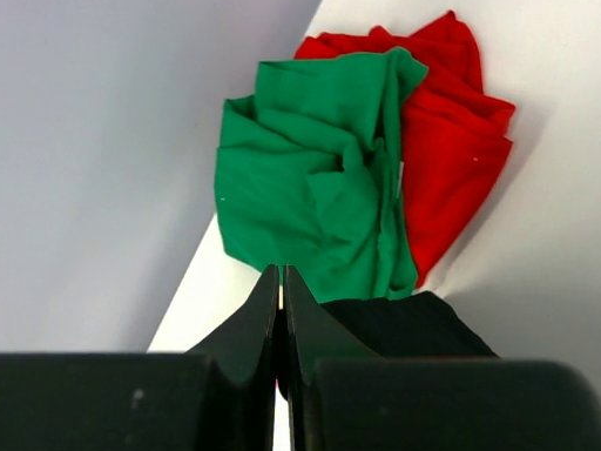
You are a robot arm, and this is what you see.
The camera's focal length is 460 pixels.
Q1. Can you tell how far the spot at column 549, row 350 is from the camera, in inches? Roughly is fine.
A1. 13 inches

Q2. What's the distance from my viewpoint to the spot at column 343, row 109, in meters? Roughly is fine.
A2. 0.36 meters

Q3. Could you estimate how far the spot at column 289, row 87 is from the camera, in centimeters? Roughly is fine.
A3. 42 centimeters

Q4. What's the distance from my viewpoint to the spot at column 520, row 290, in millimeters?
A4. 351 millimeters

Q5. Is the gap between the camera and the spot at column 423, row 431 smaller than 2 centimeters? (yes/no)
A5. no

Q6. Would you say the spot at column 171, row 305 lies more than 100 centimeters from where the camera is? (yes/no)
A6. no

